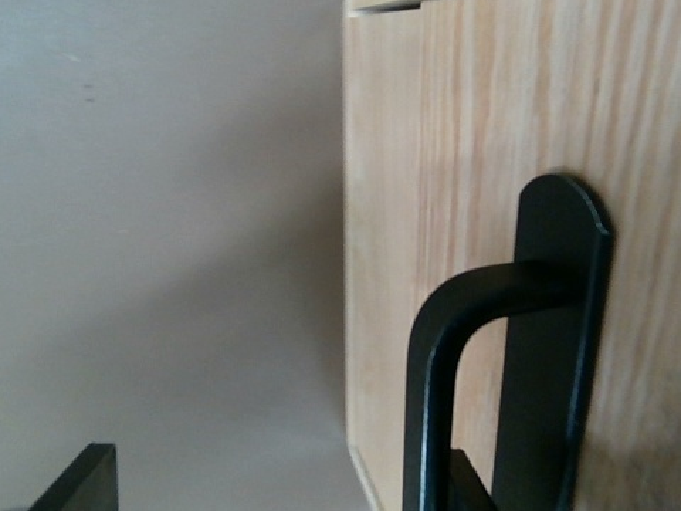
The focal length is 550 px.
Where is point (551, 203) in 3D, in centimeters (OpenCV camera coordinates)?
(5.1, -1.3, 13.5)

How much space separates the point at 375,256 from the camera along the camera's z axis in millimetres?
310

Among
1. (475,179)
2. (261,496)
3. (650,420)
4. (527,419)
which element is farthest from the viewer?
(261,496)

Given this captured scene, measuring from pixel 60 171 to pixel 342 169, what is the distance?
0.563ft

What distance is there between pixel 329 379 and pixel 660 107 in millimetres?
338

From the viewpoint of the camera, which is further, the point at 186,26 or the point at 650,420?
the point at 186,26

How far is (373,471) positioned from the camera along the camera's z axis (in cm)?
36.1

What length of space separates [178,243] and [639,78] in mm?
288

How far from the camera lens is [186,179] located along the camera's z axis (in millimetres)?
334

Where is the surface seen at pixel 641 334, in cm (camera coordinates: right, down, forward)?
(6.1, 1.6, 11.5)

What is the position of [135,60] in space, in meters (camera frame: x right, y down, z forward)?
(-0.116, -0.110, 0.303)

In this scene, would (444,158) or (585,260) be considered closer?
(585,260)

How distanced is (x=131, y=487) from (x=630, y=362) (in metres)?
0.387

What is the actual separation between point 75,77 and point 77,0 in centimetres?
4.0

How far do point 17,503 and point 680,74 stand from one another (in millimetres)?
454

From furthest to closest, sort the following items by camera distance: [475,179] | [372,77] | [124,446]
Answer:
1. [124,446]
2. [372,77]
3. [475,179]

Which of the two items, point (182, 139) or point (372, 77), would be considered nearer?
point (372, 77)

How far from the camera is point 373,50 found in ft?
0.915

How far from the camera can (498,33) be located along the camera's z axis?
15.8 centimetres

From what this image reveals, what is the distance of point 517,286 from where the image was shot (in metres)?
0.132

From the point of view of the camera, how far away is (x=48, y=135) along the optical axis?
304 mm

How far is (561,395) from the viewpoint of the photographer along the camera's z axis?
137 millimetres

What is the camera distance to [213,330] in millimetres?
374
